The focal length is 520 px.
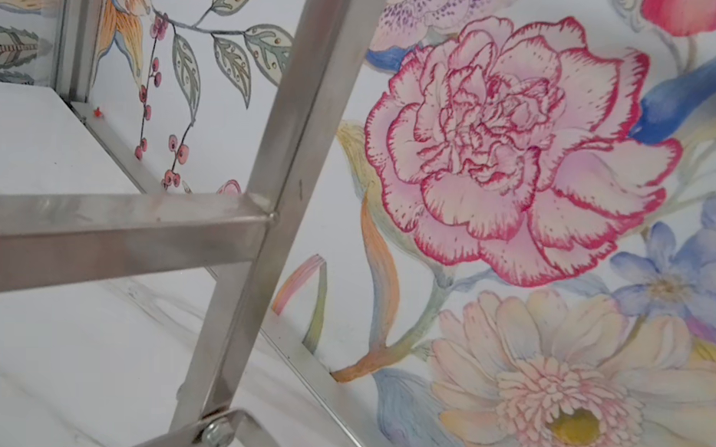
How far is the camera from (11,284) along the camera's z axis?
0.079 metres

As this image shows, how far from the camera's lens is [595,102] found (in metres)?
0.270

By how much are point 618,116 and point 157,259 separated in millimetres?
233

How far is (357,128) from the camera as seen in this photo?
347 mm

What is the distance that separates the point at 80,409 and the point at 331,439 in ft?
0.440

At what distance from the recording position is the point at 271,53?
38.9cm

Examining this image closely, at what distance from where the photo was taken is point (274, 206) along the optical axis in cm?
12.1

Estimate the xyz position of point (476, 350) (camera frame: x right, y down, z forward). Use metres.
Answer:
(0.065, 0.069, 0.302)

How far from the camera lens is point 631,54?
26.1 cm

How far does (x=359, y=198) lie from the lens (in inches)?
13.65

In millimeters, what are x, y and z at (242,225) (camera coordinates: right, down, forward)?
(-27, 0, 117)

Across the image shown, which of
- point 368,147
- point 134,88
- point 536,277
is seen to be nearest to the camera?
point 536,277

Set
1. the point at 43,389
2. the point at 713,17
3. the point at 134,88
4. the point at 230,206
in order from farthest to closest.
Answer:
the point at 134,88, the point at 713,17, the point at 43,389, the point at 230,206

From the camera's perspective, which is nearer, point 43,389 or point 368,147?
point 43,389

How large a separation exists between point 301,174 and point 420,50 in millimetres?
220

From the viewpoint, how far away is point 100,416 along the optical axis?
0.223 meters

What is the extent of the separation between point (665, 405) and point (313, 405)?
17.1 cm

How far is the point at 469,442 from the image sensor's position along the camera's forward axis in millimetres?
304

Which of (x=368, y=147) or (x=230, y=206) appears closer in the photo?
(x=230, y=206)

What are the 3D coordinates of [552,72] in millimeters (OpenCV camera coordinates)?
(92, -68, 280)

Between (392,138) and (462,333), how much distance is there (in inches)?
4.66

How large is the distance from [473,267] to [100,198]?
23.6 cm

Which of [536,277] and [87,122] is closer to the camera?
[536,277]
